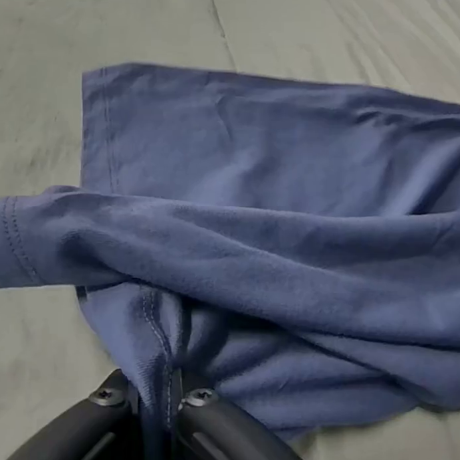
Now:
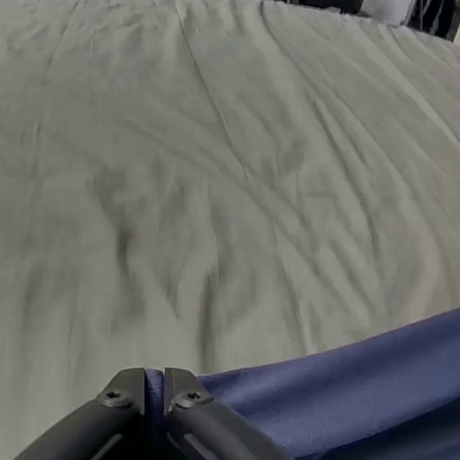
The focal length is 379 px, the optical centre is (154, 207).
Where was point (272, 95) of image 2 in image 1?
[304, 44]
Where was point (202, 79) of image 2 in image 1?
[217, 19]
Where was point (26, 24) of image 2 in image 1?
out of view
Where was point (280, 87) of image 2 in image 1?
[315, 35]
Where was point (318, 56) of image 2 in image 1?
[363, 6]
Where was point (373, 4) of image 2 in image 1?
out of view
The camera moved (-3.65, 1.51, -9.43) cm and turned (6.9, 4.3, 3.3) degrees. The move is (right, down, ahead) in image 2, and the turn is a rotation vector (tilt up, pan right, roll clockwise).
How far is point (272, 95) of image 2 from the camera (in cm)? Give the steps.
Same point in image 1: (304, 44)
Lens distortion: too large to triangulate
Depth ≈ 47.7 cm
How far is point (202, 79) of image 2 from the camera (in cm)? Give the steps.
Same point in image 1: (217, 19)
Lens distortion: too large to triangulate
Depth ≈ 49.0 cm
